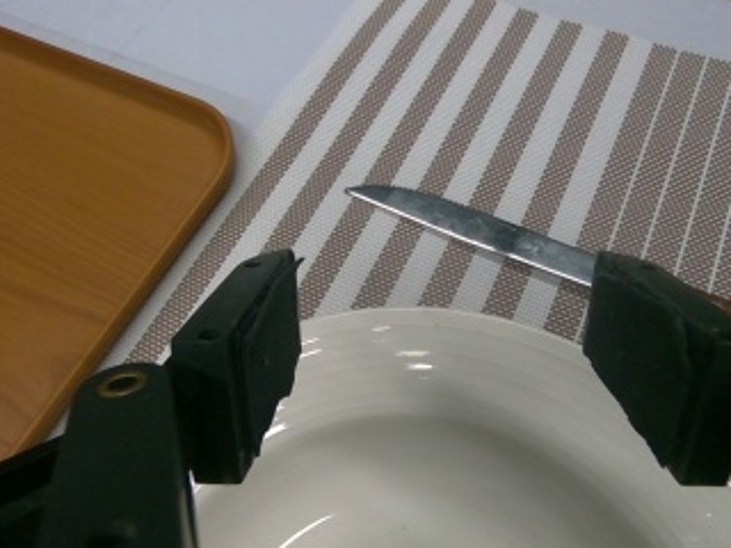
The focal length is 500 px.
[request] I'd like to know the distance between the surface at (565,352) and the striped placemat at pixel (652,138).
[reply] about 0.122 meters
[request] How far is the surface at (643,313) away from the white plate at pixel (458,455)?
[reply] about 0.081 meters
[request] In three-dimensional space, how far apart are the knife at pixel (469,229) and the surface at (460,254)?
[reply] about 0.011 meters
